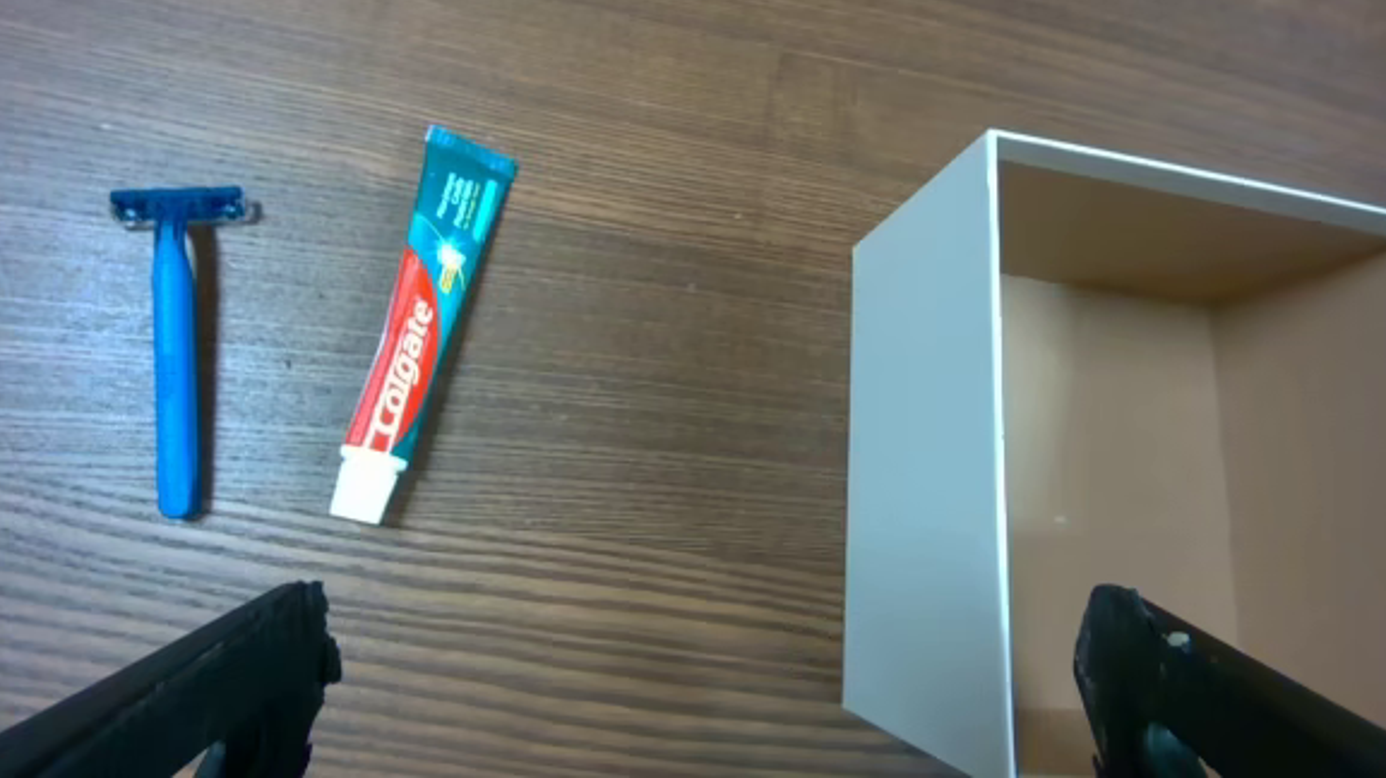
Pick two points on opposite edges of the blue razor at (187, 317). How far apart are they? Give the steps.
True size ≈ 11.1 cm
Opposite edges: (183, 188), (195, 514)
Size in pixels = √((195 − 183)² + (514 − 188)²) = 326 px
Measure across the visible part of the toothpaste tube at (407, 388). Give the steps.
True size ≈ 14.2 cm
Opposite edges: (371, 522), (474, 144)
Size in pixels = √((474 − 371)² + (522 − 144)²) = 392 px
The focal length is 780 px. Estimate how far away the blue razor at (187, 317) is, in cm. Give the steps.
Depth = focal length × true size ÷ size in pixels = 780 × 11.1 ÷ 326 = 26.6 cm
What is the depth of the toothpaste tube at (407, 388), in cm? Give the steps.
Depth = focal length × true size ÷ size in pixels = 780 × 14.2 ÷ 392 = 28.3 cm
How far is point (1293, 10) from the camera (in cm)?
43.2
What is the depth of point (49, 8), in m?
0.28
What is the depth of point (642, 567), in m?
0.28
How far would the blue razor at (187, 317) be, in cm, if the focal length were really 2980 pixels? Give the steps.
Depth = focal length × true size ÷ size in pixels = 2980 × 11.1 ÷ 326 = 101.5 cm
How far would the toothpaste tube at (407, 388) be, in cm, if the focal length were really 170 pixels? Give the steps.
Depth = focal length × true size ÷ size in pixels = 170 × 14.2 ÷ 392 = 6.2 cm
